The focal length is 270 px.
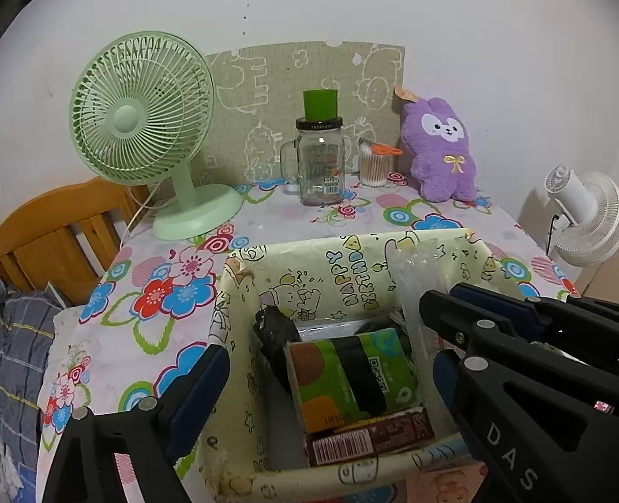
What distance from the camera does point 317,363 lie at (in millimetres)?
143

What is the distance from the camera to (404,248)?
0.197 m

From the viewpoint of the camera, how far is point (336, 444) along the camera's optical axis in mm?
114

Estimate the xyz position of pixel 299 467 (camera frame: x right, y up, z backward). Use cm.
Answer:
(-1.0, -14.9, -14.6)

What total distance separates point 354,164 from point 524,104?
488 millimetres

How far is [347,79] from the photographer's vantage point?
444 mm

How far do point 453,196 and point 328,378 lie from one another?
433 millimetres

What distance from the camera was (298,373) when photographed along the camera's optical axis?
0.139 m

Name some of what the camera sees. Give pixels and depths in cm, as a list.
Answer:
- box [238, 299]: 17.5 cm

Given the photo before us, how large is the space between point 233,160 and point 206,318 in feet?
1.201

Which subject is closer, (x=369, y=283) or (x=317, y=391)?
(x=317, y=391)

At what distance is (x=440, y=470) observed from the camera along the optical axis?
125 mm

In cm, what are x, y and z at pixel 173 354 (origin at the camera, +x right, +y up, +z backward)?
(-13.8, -9.9, -23.4)

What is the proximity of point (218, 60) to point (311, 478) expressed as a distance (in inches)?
22.68

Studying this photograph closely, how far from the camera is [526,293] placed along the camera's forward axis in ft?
0.834

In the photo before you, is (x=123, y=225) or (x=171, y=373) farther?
(x=123, y=225)

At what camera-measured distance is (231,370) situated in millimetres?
131

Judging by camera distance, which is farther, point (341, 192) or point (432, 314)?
point (341, 192)
